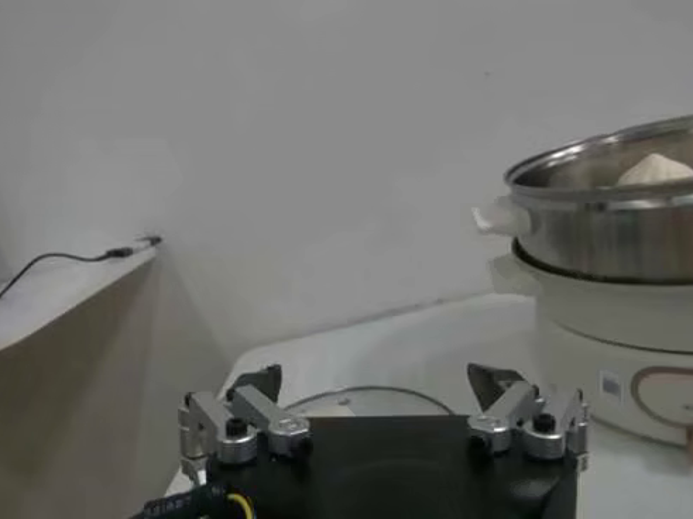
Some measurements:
For the spot at column 369, row 234 and the spot at column 603, row 288, whose distance to the camera is larger? -> The spot at column 369, row 234
Work out how far the spot at column 318, row 160 is from the camera's viewpoint. -> About 27.6 inches
As seen in the photo, which lies farther from the camera: the spot at column 115, row 456 or the spot at column 336, row 350? -> The spot at column 115, row 456
What is the distance between the camera and the spot at column 227, row 343? -> About 31.1 inches
How far away from the viewer does the spot at column 100, row 494 sit? -> About 35.0 inches
Estimate how far the spot at column 318, row 160 lies from the spot at column 115, row 456 in the physical scene. -> About 26.4 inches
